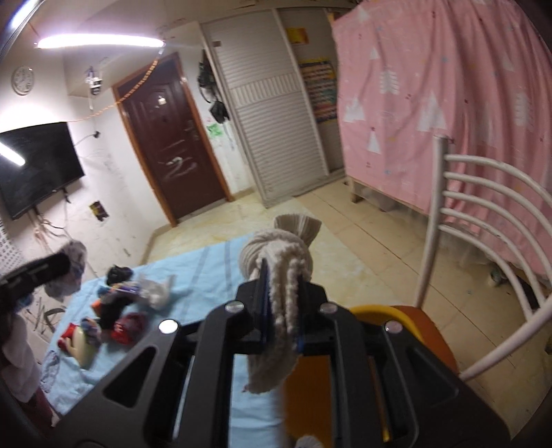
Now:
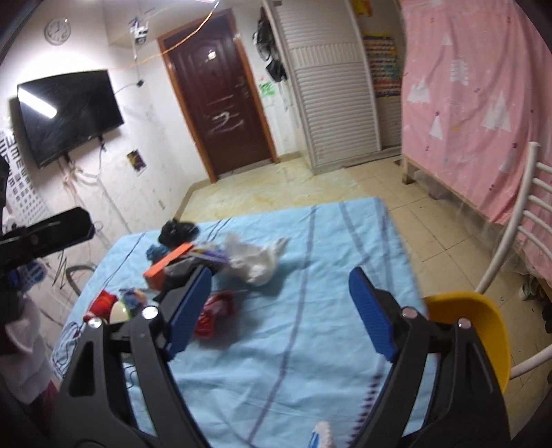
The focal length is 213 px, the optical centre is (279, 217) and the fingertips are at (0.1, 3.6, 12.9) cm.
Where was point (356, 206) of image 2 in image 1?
[238, 243]
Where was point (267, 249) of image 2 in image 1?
[162, 283]
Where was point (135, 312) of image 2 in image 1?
[87, 332]
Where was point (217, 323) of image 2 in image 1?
[134, 336]
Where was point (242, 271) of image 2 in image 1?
[148, 299]
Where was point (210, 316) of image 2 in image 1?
[125, 330]
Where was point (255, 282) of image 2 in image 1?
[155, 307]
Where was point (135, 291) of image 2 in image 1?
[88, 319]
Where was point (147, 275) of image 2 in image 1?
[93, 306]
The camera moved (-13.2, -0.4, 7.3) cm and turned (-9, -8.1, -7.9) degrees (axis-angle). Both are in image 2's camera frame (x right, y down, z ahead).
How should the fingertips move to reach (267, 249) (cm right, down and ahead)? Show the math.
Same point in image 1: (162, 283)
Lens distortion: too large to triangulate
Estimated depth: about 24.4 cm
Right of the camera = (x - centre x) * depth / focal length = (267 - 279) * 24.4 / 213 = -1.4 cm
Down from the camera = (y - centre y) * depth / focal length = (249 - 217) * 24.4 / 213 = 3.7 cm
Offset = (right, down, depth) - fingertips = (-1.4, 3.7, 24.4) - (0.1, 3.6, 12.9) = (-1.5, 0.1, 11.5) cm
Between the fingers? no
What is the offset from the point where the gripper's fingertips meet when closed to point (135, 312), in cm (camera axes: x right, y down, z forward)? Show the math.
Same point in image 1: (87, 332)
Lens distortion: too large to triangulate
Estimated depth: about 19.7 cm
Right of the camera: about -17.7 cm
Down from the camera: about 11.7 cm
Offset = (right, down, depth) - fingertips = (-17.7, 11.7, 19.7) - (0.1, 3.6, 12.9) = (-17.8, 8.1, 6.8) cm
Between the fingers? no
